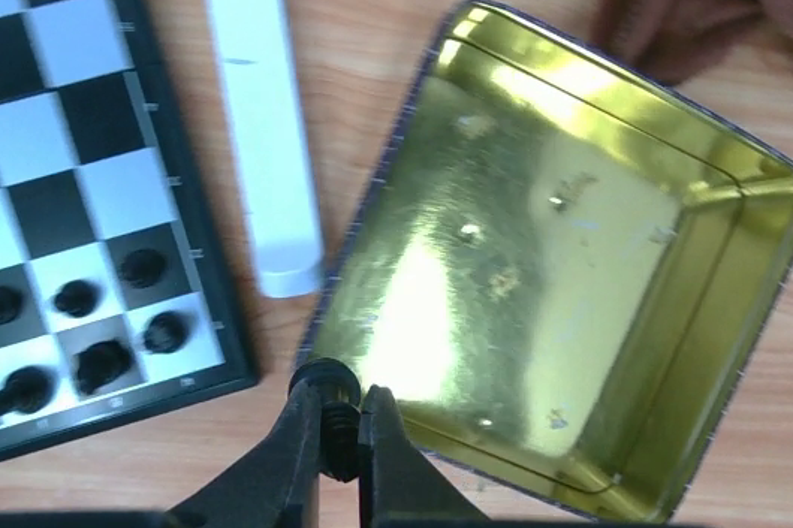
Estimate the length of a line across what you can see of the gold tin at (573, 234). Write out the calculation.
True size ≈ 18.7 cm
Edges: (467, 465), (646, 80)
Apparent size = √((646 − 467)² + (465 − 80)²) = 425 px
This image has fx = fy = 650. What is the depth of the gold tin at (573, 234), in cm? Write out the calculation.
Depth = focal length × true size / apparent size = 650 × 18.7 / 425 = 28.6 cm
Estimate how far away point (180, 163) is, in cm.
27.1
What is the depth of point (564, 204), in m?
0.305
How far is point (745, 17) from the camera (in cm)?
28.6
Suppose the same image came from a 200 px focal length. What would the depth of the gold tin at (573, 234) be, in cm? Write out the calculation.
Depth = focal length × true size / apparent size = 200 × 18.7 / 425 = 8.8 cm
